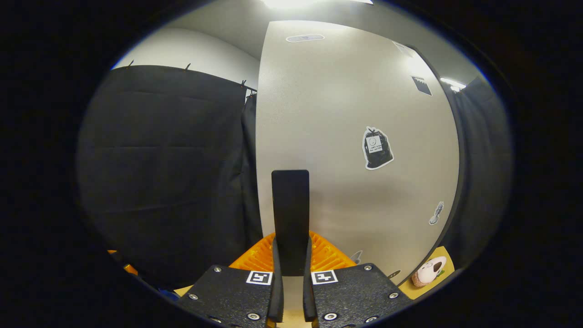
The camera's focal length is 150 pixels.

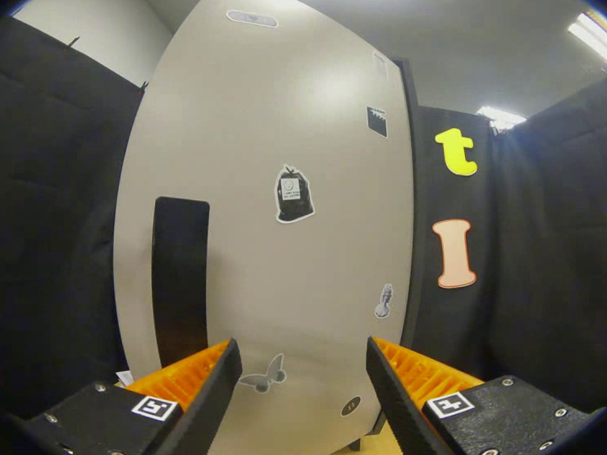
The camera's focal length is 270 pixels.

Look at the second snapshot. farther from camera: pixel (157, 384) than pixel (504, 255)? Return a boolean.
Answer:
False
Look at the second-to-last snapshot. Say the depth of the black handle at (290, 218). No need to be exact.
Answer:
I'd estimate 0.12 m.
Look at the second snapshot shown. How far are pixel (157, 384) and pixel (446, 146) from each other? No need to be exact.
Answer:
My estimate is 1.26 m.
